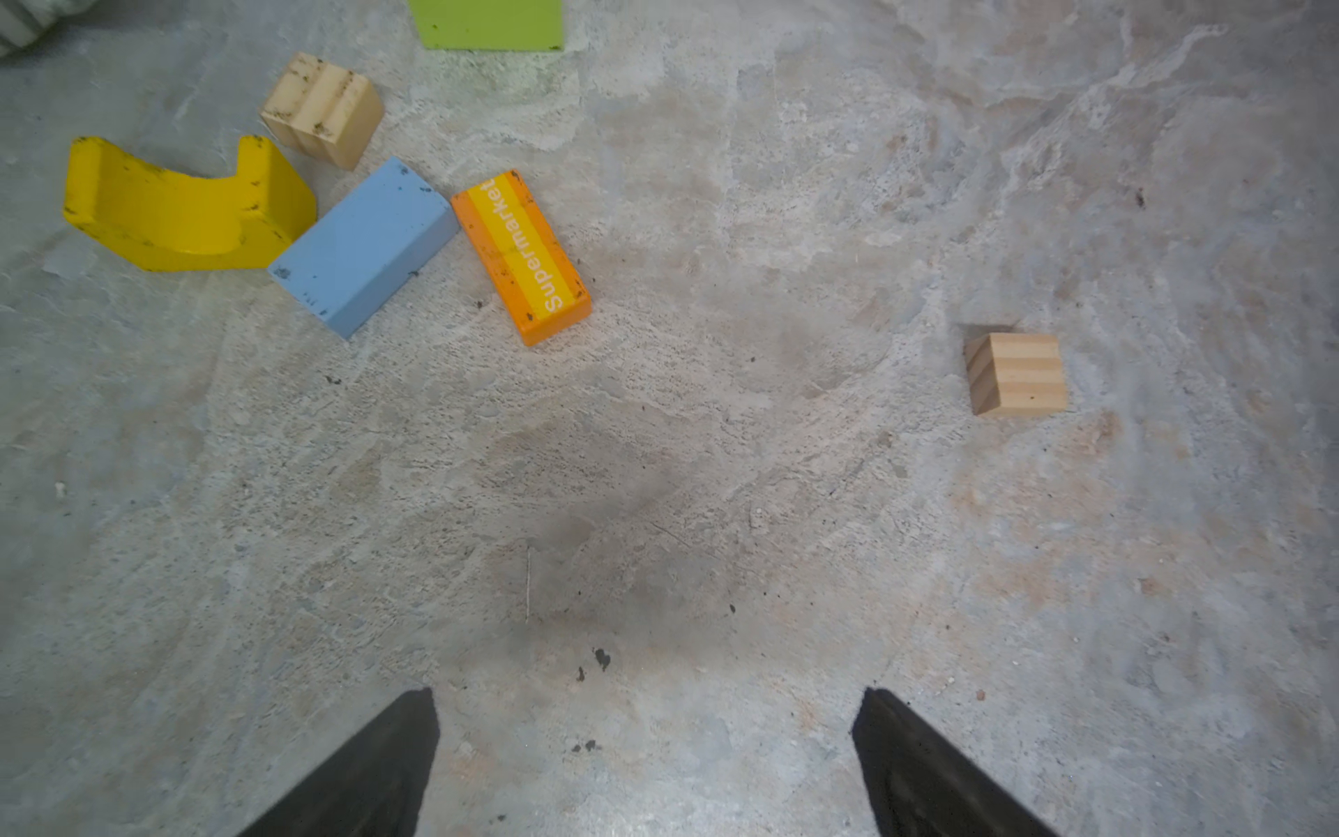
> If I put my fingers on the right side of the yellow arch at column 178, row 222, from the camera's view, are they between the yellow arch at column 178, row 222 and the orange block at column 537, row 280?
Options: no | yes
yes
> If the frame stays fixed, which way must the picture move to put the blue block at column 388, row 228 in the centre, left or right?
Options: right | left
right
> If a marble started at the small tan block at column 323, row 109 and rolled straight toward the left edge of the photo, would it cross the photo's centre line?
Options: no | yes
no
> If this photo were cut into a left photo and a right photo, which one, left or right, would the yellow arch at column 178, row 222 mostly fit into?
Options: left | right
left
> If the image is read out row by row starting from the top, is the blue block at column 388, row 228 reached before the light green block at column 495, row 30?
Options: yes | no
no
